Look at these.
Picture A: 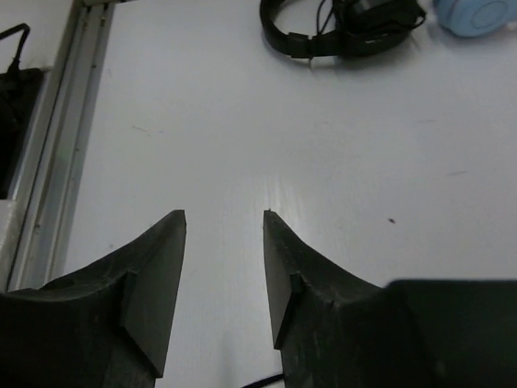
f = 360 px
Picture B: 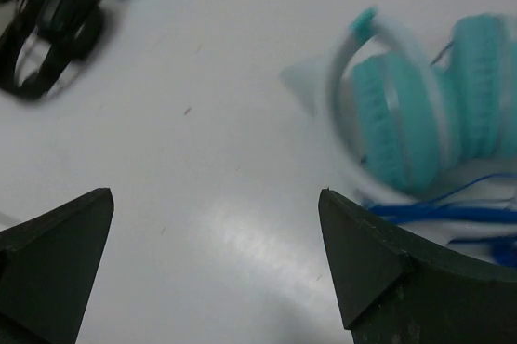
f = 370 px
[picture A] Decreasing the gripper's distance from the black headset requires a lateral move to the right.
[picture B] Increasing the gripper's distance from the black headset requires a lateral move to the right.
